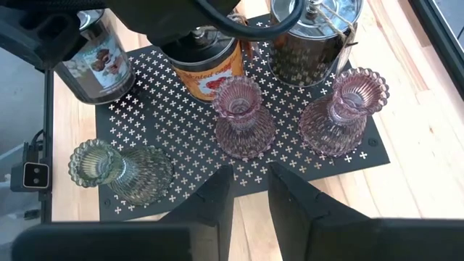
- From the fingertips, how far forward (along the gripper axis) is the pink holders at pixel <241, 115>?
- About 81 mm.
- on the wrist cam picture how far up or down is the pink holders at pixel <241, 115> from where the fingers aim
- Up: 3 mm.
